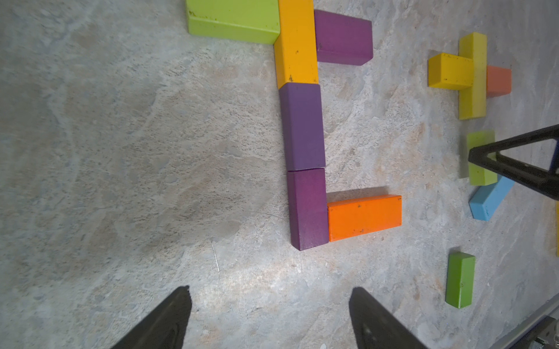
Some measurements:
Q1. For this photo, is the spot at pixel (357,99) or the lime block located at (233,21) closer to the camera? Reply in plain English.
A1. The lime block located at (233,21) is closer to the camera.

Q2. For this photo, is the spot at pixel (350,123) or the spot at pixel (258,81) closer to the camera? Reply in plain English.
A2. The spot at pixel (258,81) is closer to the camera.

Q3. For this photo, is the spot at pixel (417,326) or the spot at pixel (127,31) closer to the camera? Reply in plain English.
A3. The spot at pixel (127,31) is closer to the camera.

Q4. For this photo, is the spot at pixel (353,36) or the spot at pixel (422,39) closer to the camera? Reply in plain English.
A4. The spot at pixel (353,36) is closer to the camera.

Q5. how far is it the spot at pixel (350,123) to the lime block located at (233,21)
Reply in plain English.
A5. I get 0.119 m.

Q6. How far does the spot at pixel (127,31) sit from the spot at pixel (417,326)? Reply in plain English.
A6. ~0.372 m

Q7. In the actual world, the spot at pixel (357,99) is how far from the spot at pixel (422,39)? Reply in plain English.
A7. approx 0.111 m

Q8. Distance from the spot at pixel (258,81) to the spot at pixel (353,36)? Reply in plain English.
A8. Estimated: 0.087 m.

